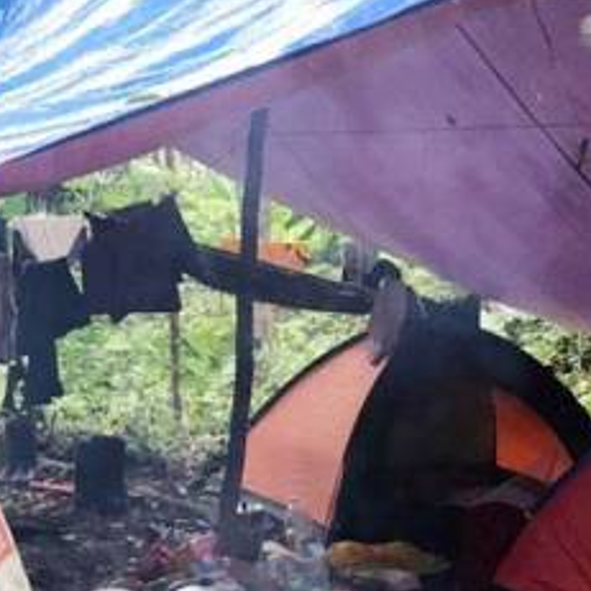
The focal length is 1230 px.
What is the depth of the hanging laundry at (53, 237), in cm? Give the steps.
Edges: (10, 225), (86, 225)
True size ~ 37.3 cm
Size in pixels = 86 - 10 = 76 px
Depth = focal length * true size / size in pixels = 1230 * 37.3 / 76 = 603.7 cm
